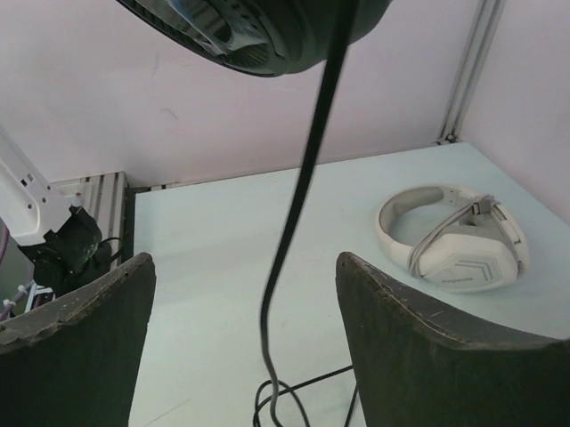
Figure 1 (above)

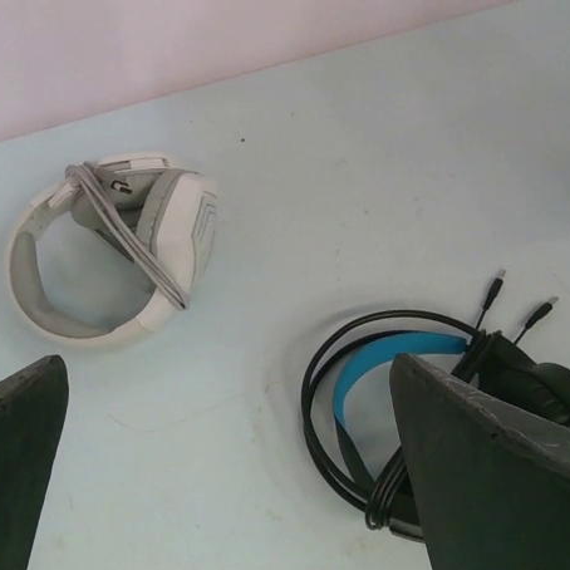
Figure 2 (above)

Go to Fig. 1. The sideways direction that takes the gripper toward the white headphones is right.
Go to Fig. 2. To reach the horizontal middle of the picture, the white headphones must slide right.
